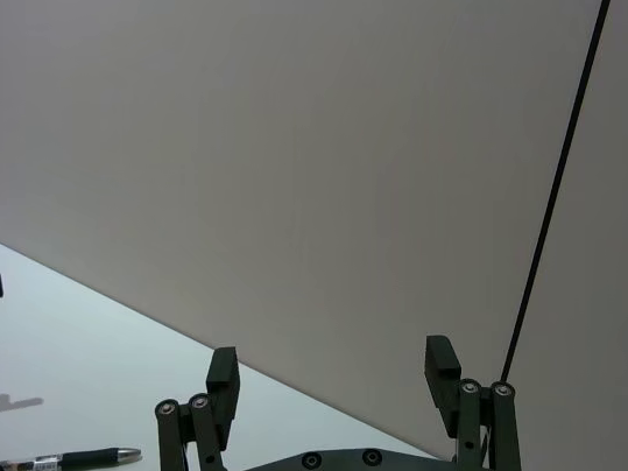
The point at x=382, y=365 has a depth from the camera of 398mm.
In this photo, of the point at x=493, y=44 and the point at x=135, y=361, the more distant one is the point at x=135, y=361.
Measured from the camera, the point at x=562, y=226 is 293mm away.
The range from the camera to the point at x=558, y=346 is 315mm.
